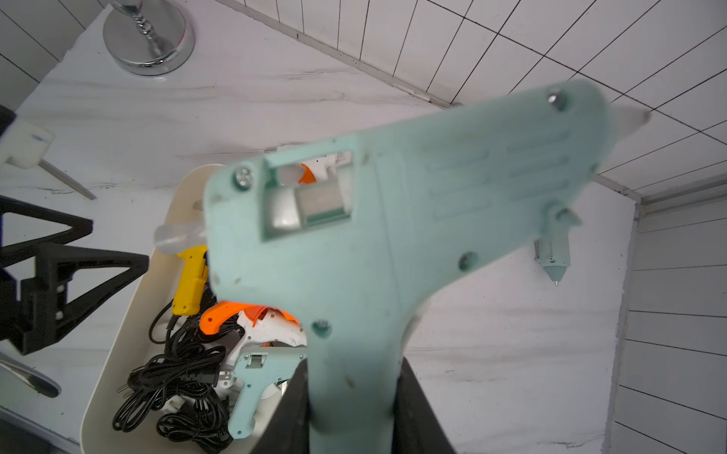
### What's the distance to point (72, 103) from the camera position? In centimetres, please.
roughly 43.8 cm

### Depth estimate for point (153, 366), please. In centimetres, please.
roughly 32.9 cm

### the camera and point (263, 50) less than 20 cm apart?
no

### Check which of point (54, 72) and point (467, 192) is farther from the camera.
point (54, 72)

